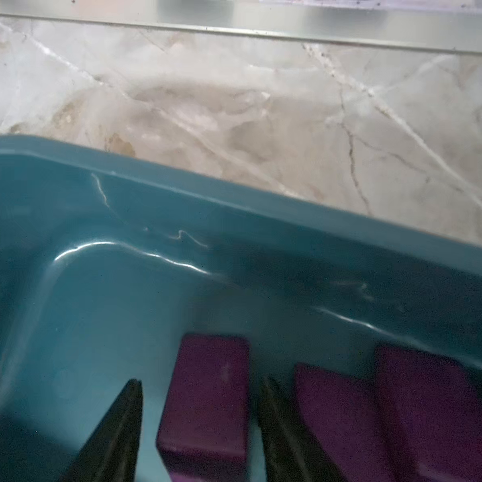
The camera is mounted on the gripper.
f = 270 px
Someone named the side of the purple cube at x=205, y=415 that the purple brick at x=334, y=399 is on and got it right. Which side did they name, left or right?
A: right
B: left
A
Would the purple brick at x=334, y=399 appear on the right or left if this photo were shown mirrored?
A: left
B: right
A
